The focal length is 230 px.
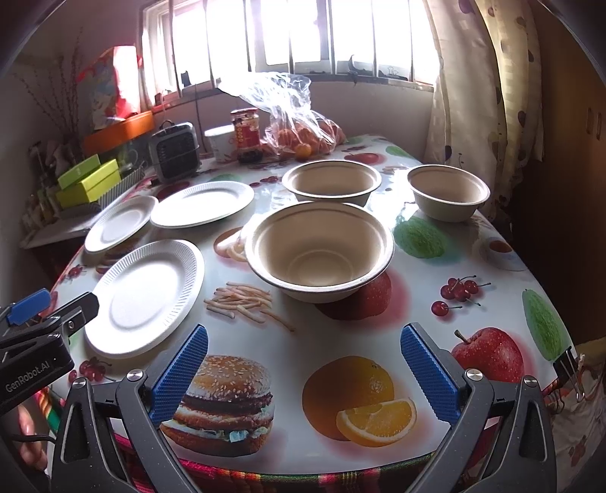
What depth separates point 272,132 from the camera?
1.793ft

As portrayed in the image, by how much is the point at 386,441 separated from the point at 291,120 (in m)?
0.603

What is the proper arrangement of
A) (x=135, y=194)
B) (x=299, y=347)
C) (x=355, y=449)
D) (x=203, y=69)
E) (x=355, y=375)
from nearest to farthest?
(x=355, y=449)
(x=355, y=375)
(x=299, y=347)
(x=135, y=194)
(x=203, y=69)

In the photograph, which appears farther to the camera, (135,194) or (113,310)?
(135,194)

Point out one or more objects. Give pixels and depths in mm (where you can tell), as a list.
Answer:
- small bowl (448,192): 308 mm
- curtain (485,83)

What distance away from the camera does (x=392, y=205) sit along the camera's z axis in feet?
1.071

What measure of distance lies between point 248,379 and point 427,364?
12.7cm

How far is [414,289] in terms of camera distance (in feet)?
0.675

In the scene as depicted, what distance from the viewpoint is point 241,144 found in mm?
486

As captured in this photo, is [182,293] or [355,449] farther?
[182,293]

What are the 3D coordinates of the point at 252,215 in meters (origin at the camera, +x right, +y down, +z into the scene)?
(-0.071, -0.060, 0.324)

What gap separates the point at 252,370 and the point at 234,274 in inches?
4.28

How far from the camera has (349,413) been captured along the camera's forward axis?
12.9 centimetres

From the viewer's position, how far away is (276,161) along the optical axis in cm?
51.2

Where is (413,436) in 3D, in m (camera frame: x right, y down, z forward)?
(0.074, 0.119, 0.108)

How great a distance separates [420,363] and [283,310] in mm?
136

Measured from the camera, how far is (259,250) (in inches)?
8.22

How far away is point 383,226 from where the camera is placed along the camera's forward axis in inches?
8.11
